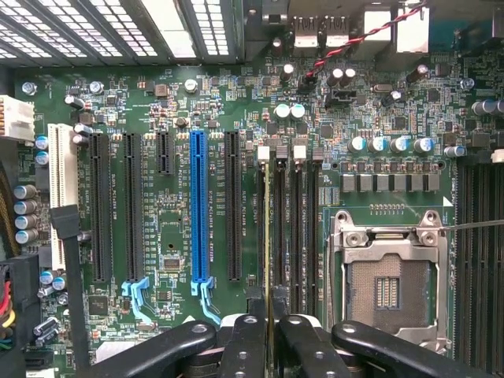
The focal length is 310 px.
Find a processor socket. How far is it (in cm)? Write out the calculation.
Pixel: (390, 283)
Edge pixels: (342, 282), (447, 281)
Span in pixels = sqrt((447 - 342)^2 + (282 - 281)^2) = 105 px
Real span ≈ 6.8 cm
Distance from the camera = focal length * real span / span in pixels = 310 * 6.8 / 105 = 20.1 cm
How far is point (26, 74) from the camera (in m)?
0.190
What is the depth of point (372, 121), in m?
0.192
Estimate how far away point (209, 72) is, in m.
0.191
